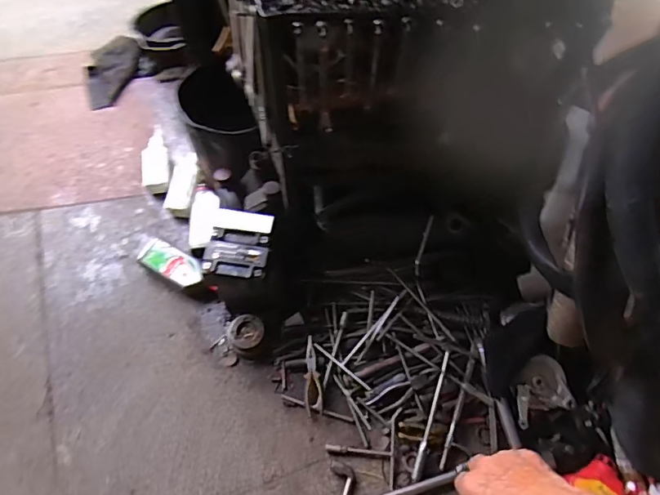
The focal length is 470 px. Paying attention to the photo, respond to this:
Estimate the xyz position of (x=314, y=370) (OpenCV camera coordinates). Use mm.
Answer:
(-40, 312, 1204)

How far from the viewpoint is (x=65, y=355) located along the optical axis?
48.63 inches

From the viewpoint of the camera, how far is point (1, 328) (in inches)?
50.19

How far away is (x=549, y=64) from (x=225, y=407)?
1.031m

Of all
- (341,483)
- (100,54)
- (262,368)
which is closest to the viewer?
(341,483)

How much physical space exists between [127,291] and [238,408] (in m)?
0.460

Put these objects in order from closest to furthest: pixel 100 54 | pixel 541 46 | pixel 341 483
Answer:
pixel 541 46
pixel 341 483
pixel 100 54

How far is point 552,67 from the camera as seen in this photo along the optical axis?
0.838m

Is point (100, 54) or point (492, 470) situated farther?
point (100, 54)

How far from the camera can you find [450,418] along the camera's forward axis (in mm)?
1157

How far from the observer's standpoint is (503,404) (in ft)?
3.756

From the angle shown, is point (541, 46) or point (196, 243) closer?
point (541, 46)

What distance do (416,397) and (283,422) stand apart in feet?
1.091

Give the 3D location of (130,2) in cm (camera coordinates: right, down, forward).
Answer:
(-88.9, -109.3, 211.3)

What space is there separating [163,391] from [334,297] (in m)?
0.500

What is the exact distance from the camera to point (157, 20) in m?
1.739

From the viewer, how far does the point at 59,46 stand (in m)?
2.025

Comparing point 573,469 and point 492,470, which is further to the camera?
point 573,469

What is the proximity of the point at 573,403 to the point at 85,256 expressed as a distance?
138.1cm

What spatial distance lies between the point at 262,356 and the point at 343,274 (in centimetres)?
30.4

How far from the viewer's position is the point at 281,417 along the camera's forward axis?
1167mm

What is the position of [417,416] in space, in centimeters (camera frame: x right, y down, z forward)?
(21.3, 41.1, 115.2)

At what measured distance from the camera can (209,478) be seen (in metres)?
1.123
